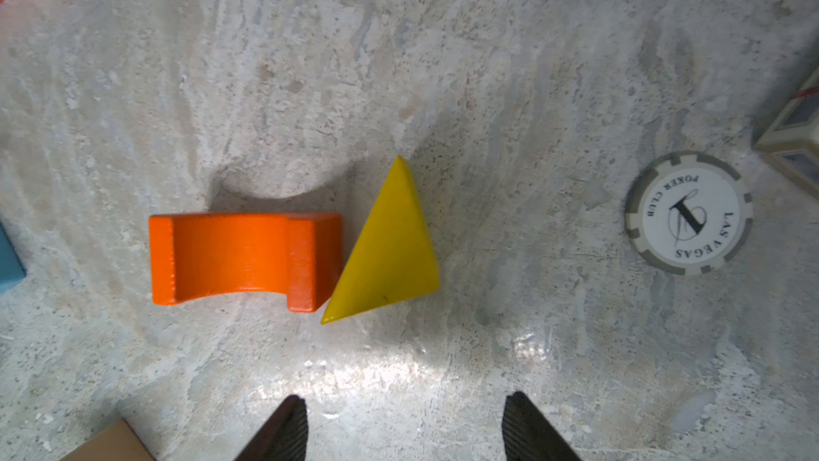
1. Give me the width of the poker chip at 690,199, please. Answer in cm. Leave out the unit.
4.2
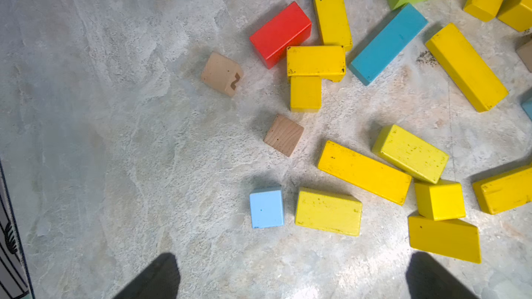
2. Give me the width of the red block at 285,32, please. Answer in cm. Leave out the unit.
3.1
